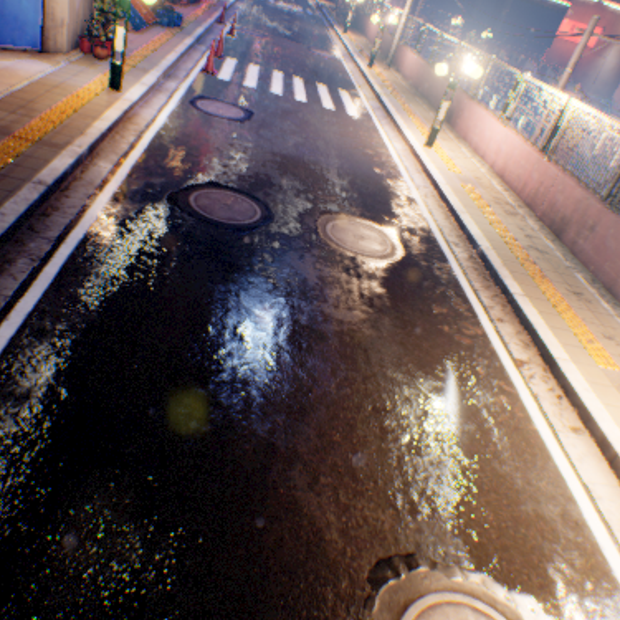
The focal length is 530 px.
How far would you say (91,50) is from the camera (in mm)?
11389

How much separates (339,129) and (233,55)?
656 centimetres

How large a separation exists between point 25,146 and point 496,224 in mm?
7811

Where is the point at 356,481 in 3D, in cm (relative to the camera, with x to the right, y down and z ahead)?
(36, 133, 433)

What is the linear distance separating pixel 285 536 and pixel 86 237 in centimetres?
403

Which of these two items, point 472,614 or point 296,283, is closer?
point 472,614

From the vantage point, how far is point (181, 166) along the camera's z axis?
835cm

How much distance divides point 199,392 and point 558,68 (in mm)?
48861

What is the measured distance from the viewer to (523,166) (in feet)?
37.3

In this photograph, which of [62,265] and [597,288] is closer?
[62,265]

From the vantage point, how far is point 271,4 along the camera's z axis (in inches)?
1414

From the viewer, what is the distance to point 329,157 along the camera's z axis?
10.8 meters

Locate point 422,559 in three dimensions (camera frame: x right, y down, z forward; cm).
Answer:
(80, 175, 395)

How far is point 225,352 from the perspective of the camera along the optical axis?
5.10 meters

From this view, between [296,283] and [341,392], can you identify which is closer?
[341,392]

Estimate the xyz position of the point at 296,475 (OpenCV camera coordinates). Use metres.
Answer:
(-0.10, 1.25, 4.21)

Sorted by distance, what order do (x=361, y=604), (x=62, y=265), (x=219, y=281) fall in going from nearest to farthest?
(x=361, y=604)
(x=62, y=265)
(x=219, y=281)

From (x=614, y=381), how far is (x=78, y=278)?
20.0 ft

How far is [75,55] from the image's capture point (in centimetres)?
1106

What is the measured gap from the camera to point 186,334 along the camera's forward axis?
203 inches

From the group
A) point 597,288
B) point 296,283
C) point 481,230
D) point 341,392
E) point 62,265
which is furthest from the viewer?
point 481,230

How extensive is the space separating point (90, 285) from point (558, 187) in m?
8.71

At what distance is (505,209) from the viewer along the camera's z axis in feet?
34.8
